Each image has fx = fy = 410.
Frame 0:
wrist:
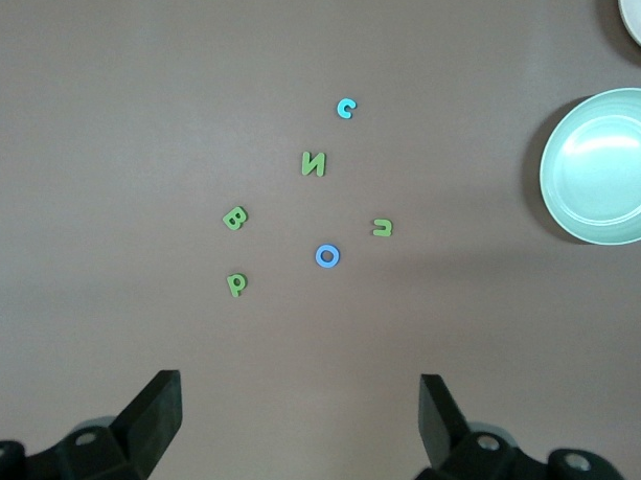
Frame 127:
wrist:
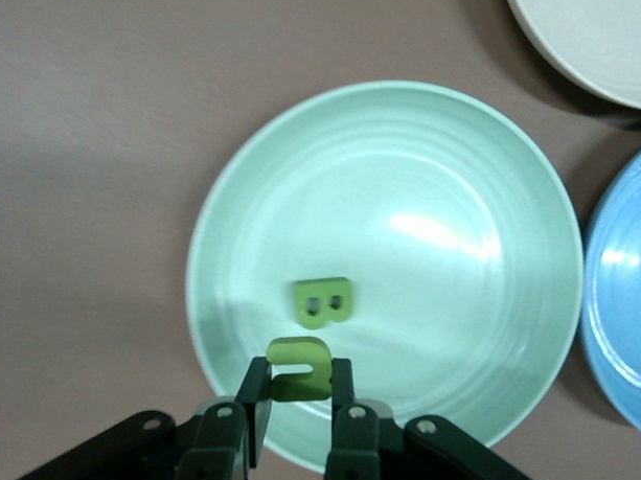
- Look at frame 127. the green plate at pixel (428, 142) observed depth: 8 inches
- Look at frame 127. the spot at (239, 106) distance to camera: 8 inches
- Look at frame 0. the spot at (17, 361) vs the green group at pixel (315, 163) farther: The spot at (17, 361)
